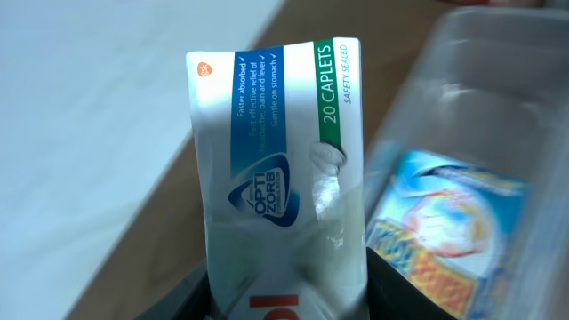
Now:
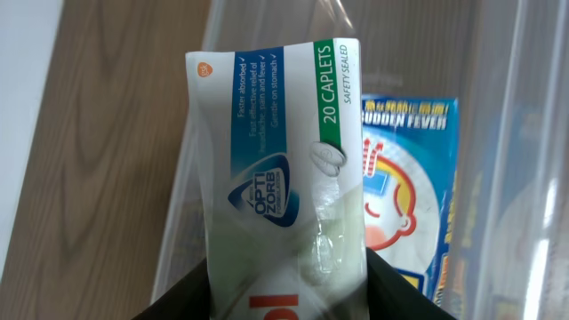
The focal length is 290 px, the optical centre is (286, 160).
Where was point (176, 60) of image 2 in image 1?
hidden
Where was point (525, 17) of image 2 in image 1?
out of view
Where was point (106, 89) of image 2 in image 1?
hidden
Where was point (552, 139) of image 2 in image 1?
out of view
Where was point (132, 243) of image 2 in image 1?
hidden
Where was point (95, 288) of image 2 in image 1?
hidden
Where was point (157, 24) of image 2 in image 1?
hidden
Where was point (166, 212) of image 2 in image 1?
hidden
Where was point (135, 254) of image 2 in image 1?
hidden
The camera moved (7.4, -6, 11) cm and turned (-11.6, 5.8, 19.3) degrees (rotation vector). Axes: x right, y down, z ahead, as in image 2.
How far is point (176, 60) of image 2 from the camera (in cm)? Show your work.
Match in image 1: hidden, so can't triangulate
Estimated depth: about 27.3 cm
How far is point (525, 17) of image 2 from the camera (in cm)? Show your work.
Match in image 1: out of view, so can't triangulate
Estimated depth: about 17.4 cm
